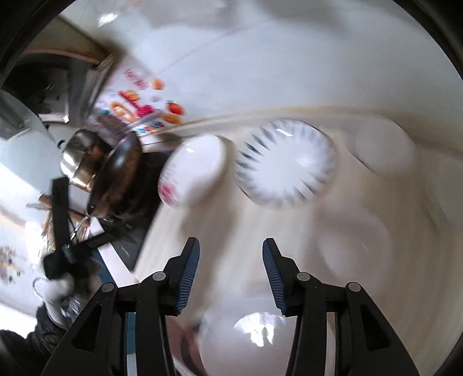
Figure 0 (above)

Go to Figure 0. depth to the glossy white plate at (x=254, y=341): 208mm
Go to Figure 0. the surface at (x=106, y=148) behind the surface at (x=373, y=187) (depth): 465mm
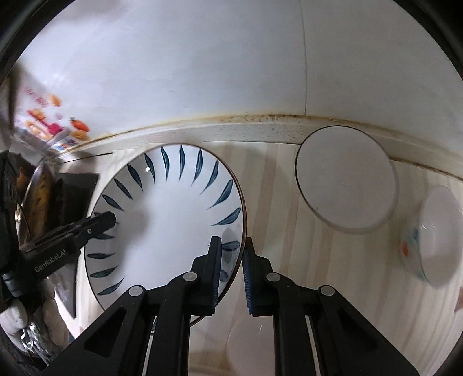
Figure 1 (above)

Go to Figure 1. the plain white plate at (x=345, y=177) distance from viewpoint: 191mm
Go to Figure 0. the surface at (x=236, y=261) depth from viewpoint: 290mm
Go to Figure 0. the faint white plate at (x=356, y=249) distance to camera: 200mm
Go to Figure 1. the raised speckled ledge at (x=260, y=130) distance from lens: 217mm
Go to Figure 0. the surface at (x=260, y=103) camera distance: 330mm
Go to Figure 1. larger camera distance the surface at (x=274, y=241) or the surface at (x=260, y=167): the surface at (x=260, y=167)
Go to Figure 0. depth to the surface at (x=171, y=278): 74mm
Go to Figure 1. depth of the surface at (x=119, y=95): 191mm
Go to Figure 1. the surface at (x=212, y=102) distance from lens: 195mm
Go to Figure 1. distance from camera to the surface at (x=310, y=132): 196mm
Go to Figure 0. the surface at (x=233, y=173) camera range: 381mm
